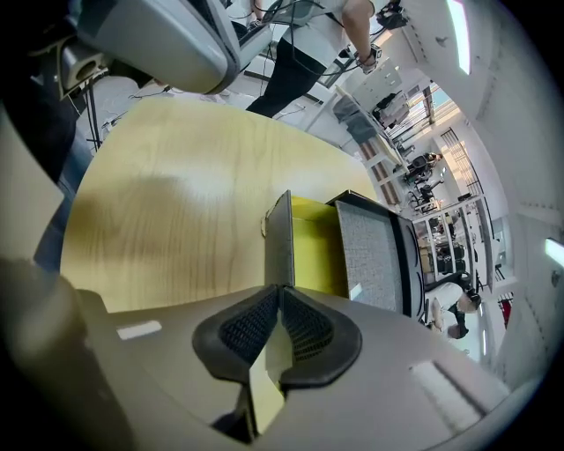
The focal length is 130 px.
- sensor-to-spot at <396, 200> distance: 7.33 meters
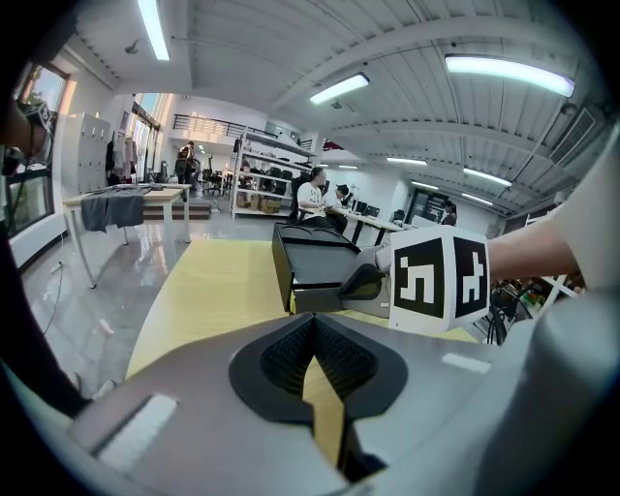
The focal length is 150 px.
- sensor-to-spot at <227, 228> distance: 6.87 meters
